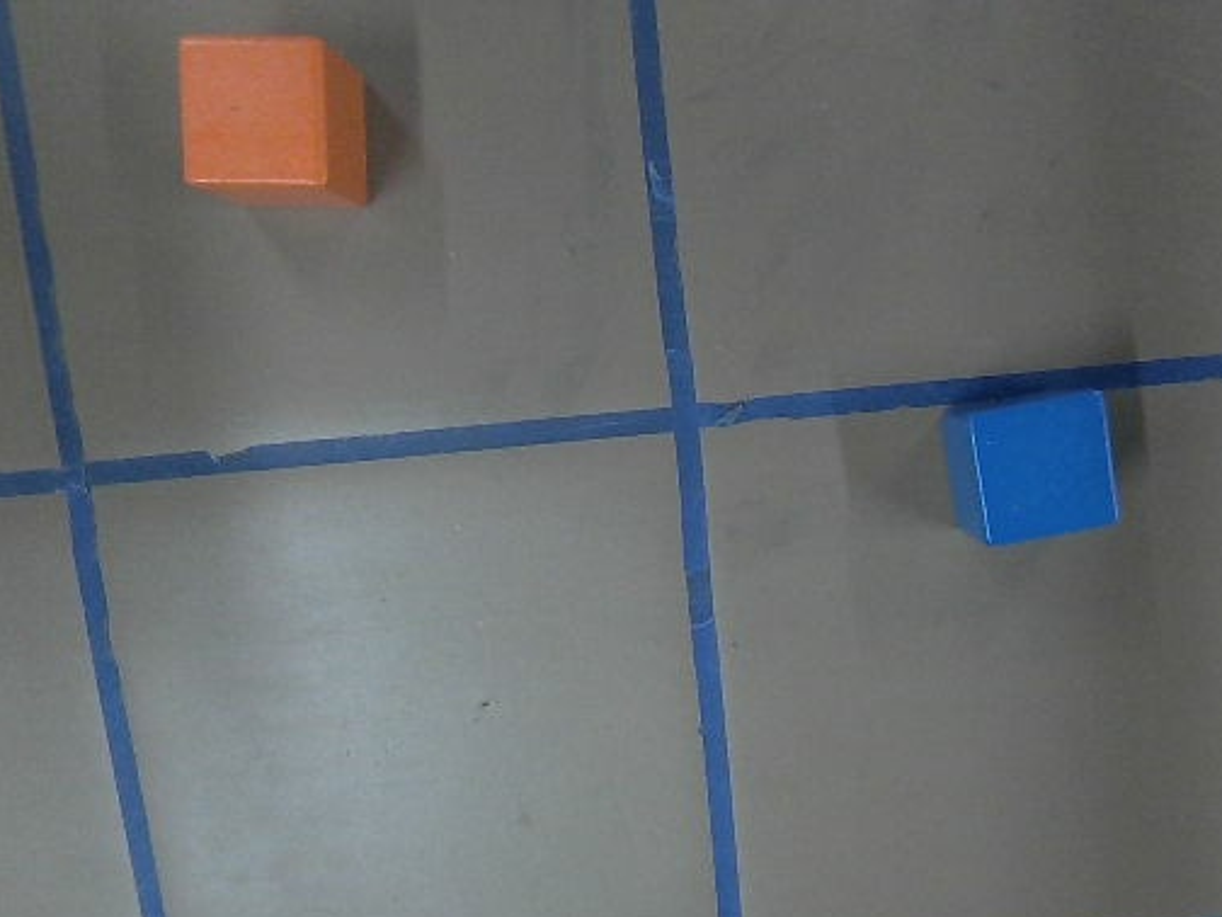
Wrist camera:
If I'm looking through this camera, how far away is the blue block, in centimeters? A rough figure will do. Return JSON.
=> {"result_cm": 40}
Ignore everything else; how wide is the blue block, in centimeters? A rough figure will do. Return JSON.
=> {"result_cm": 6}
